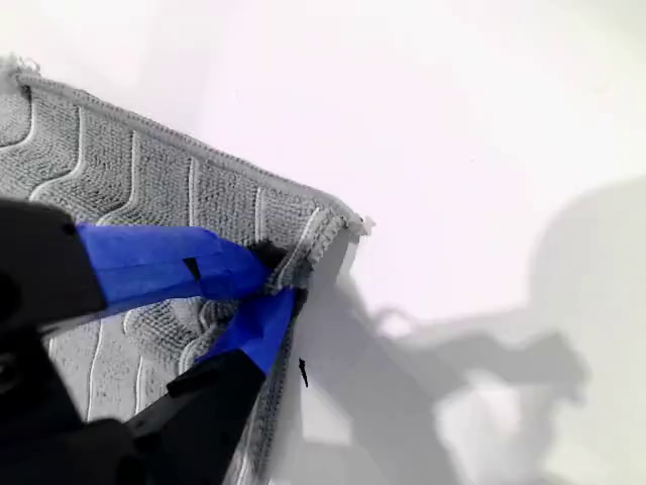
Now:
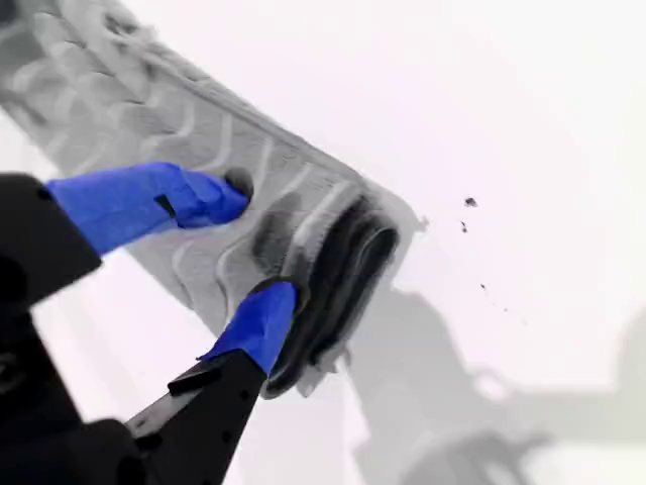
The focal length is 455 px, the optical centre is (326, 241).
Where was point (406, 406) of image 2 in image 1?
out of view
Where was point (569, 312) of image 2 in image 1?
out of view
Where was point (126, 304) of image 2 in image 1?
out of view
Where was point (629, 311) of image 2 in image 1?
out of view
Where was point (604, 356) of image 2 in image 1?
out of view
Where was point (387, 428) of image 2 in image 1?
out of view
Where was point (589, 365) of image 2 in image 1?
out of view
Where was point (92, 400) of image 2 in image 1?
out of view
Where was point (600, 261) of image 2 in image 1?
out of view
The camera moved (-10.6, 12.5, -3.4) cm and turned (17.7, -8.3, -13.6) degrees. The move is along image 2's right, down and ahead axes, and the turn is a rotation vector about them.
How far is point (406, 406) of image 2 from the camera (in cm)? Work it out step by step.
In image 1: out of view, so can't triangulate
Depth ≈ 18.9 cm
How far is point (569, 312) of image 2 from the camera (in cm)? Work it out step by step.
In image 1: out of view, so can't triangulate
Depth ≈ 15.3 cm
